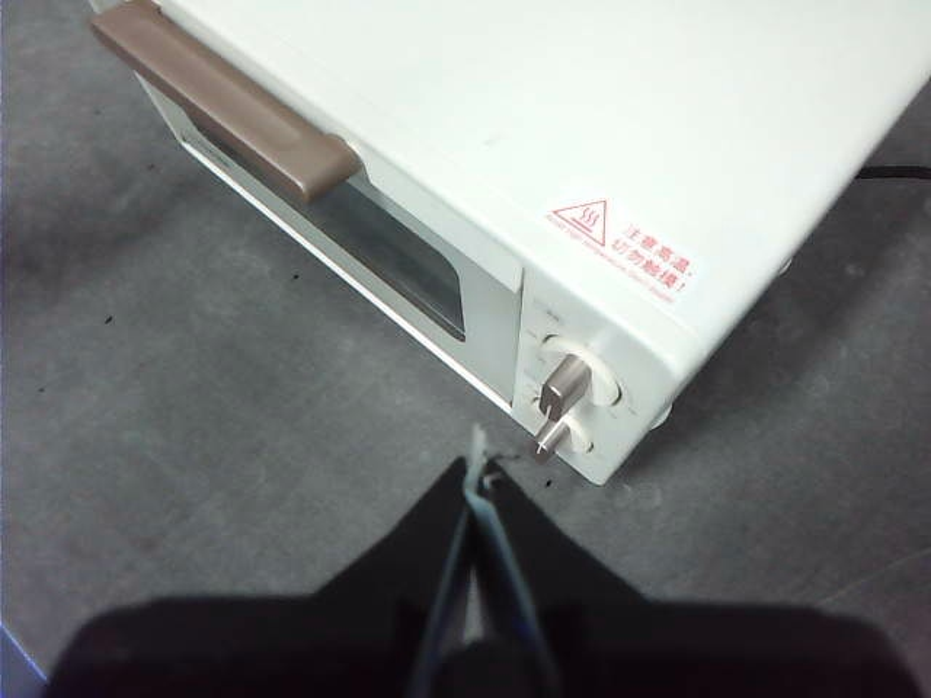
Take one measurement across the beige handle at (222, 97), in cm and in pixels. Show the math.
Real size ≈ 2.7 cm
Edges: (200, 126), (242, 72)
Size in pixels = √((242 − 200)² + (126 − 72)²) = 68 px
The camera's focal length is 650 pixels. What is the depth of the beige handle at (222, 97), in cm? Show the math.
Depth = focal length × real size ÷ size in pixels = 650 × 2.7 ÷ 68 = 25.8 cm
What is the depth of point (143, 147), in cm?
48.5
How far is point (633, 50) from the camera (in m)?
0.248
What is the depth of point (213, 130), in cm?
26.5
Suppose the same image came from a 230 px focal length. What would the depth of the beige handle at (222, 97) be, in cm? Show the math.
Depth = focal length × real size ÷ size in pixels = 230 × 2.7 ÷ 68 = 9.1 cm
